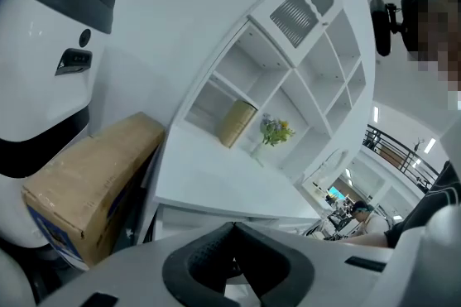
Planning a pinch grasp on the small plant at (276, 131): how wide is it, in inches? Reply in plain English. Measured across, the small plant at (276, 131) comes to 8 in.
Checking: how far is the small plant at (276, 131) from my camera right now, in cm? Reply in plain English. From the viewpoint of this photo, the small plant at (276, 131) is 78 cm away.
